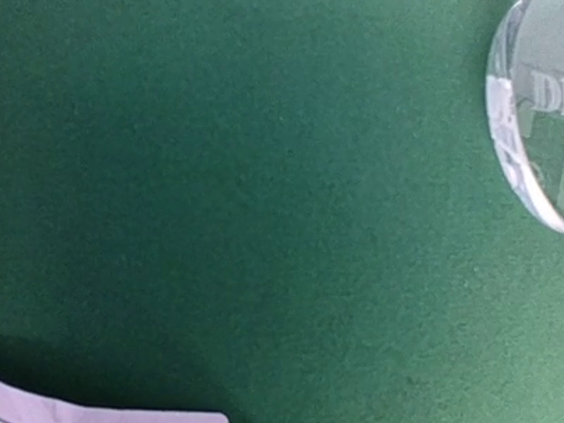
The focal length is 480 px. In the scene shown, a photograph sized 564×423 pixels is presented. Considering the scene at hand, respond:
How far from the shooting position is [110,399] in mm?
85

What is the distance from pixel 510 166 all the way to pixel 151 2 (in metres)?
0.077

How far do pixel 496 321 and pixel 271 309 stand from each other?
0.050 metres

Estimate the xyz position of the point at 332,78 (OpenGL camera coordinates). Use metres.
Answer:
(0.010, 0.025, -0.086)

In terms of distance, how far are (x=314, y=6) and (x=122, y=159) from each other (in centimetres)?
4.6

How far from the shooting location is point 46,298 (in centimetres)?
8.2

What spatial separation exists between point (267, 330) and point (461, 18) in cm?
7.4

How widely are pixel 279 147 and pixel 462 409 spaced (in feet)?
0.232

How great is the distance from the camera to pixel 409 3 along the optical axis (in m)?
0.087

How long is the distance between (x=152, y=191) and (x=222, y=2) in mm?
38

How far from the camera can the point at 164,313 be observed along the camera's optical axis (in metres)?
0.085

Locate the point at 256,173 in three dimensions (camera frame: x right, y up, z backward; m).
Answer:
(-0.005, 0.007, -0.086)

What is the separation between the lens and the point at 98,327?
3.30 inches

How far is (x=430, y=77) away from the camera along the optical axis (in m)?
0.089

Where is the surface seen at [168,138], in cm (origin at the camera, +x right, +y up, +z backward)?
(-2.0, 1.3, -8.3)

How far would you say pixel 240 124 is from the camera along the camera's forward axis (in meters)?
0.084

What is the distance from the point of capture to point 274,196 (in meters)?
0.086

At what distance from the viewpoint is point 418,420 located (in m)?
0.095
